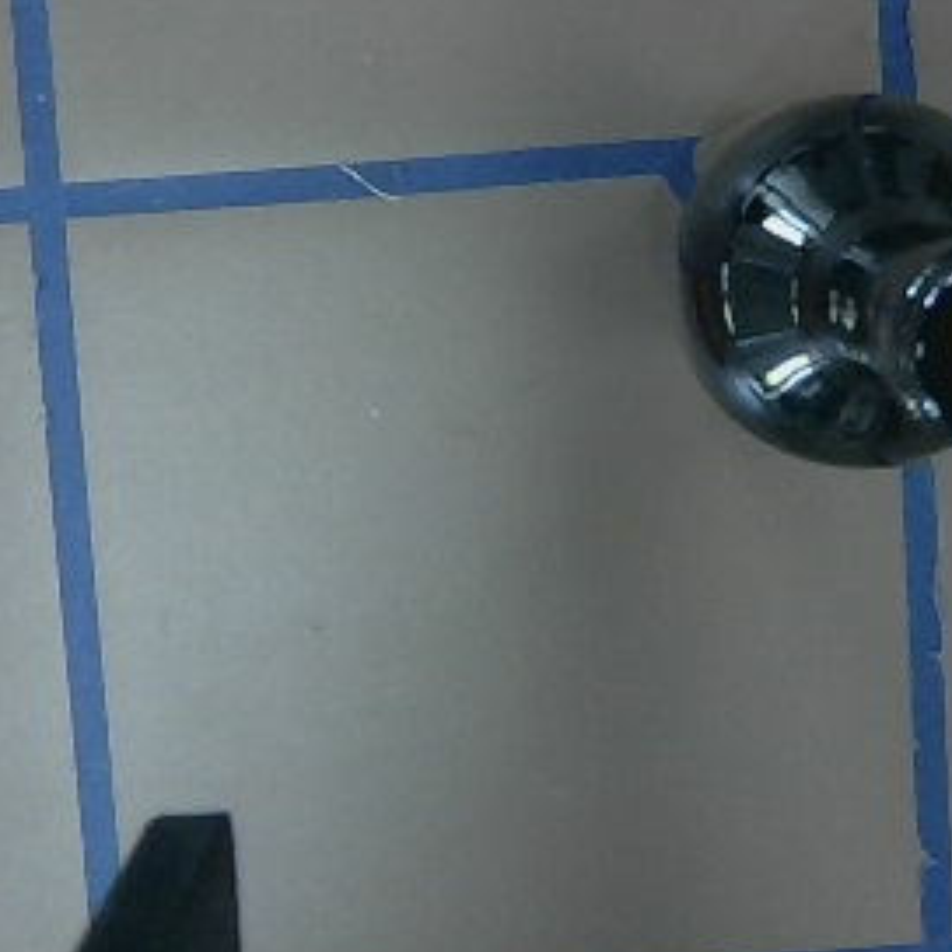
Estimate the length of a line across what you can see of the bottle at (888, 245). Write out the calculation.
Real size ≈ 6.8 cm
Edge pixels: (872, 97), (911, 456)
Size in pixels = √((911 − 872)² + (456 − 97)²) = 361 px
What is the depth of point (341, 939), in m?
0.474
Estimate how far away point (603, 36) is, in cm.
45.8
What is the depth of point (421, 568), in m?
0.468
